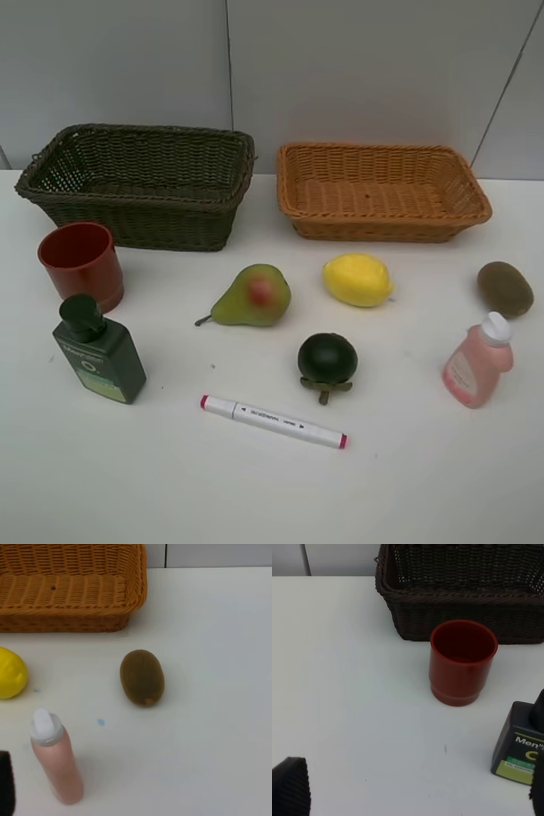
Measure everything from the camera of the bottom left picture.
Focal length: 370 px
- What is the depth gap between the gripper fingertips and the pink bottle located at (x=59, y=758), along the approach direction only? Tell me briefly.
- Still 0.164 m.
- Which side would I find the pink bottle located at (x=59, y=758) on relative to my fingers, left or right? Tell me briefly.
- Left.
